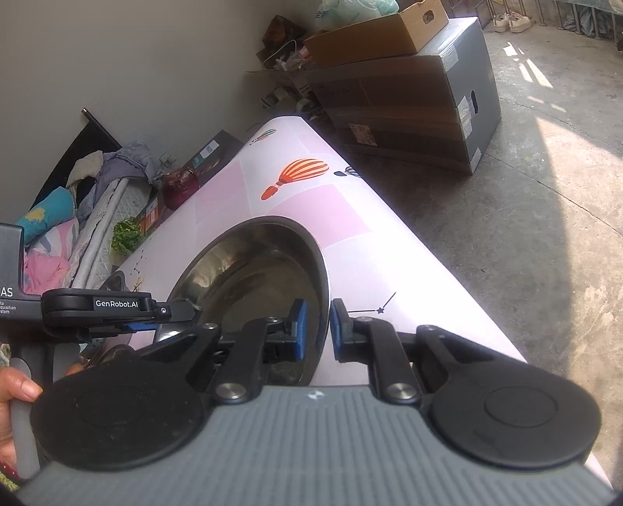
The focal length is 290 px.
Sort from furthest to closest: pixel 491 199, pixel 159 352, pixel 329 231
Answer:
pixel 491 199
pixel 329 231
pixel 159 352

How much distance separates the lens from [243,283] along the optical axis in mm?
215

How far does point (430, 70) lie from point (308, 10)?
96.3cm

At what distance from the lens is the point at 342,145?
3.963 ft

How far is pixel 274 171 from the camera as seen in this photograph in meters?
0.371

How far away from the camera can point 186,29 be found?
1.283 meters

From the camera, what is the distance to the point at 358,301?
191mm

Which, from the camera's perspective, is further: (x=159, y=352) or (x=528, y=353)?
(x=528, y=353)

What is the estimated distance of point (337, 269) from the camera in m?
0.217

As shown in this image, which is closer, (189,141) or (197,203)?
(197,203)

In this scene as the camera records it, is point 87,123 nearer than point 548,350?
No

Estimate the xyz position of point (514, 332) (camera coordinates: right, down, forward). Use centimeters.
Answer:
(43.2, 20.6, 50.3)

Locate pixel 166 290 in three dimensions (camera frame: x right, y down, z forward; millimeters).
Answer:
(-197, 70, 345)

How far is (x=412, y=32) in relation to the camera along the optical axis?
0.562 m

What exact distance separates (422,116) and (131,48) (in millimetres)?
1684

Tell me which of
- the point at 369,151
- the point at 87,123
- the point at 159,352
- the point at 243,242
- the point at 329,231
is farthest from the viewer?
the point at 87,123

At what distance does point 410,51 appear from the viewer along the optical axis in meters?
0.596

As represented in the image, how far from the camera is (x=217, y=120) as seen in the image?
5.546 ft

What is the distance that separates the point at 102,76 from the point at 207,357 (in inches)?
78.46

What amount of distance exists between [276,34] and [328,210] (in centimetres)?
160.3

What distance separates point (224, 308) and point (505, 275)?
64.1cm

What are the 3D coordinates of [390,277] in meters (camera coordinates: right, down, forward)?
(0.052, 0.028, 0.198)

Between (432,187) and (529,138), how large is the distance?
1.357 ft
